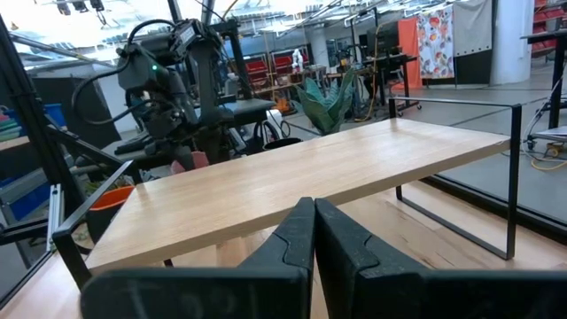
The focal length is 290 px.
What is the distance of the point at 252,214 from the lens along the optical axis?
253 millimetres

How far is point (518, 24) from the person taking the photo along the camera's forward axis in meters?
3.522

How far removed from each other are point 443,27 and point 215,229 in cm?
435.7

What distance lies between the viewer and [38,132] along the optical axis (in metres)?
0.568

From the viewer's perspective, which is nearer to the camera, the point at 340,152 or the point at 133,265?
the point at 133,265

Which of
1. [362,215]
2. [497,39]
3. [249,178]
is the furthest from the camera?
[497,39]

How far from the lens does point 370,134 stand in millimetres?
427

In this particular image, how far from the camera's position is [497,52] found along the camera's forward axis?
373.3 centimetres

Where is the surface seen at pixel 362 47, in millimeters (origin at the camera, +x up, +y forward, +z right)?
(1402, 3606, 1000)

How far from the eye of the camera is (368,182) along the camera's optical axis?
0.268m

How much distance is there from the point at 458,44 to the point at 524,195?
2.373 metres

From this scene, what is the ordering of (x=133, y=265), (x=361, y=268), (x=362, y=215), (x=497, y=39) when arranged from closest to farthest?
(x=361, y=268), (x=133, y=265), (x=362, y=215), (x=497, y=39)

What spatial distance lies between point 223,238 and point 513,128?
320mm

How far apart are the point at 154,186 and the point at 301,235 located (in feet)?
1.189

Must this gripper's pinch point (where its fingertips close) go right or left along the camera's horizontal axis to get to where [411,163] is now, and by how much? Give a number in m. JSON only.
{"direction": "right", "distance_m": 0.120}

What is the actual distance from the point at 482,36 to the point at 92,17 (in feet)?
14.928

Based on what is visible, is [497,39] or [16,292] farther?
[497,39]

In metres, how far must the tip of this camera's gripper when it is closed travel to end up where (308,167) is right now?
0.232

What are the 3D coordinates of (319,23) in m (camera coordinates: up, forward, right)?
(1.694, 3.591, 0.456)

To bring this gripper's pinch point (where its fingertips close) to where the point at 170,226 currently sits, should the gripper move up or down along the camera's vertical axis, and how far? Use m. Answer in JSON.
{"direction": "down", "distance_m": 0.042}

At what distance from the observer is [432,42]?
3.723 meters

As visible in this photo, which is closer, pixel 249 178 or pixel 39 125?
pixel 249 178

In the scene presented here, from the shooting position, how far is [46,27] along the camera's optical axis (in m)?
2.925

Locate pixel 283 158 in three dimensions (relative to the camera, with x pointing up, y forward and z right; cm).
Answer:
(0.2, 39.5, 0.0)

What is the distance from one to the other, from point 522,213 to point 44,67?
403.3cm

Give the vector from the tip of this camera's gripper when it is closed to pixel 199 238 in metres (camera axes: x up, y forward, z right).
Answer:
(-0.046, 0.128, -0.078)

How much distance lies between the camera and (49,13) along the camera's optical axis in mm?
2888
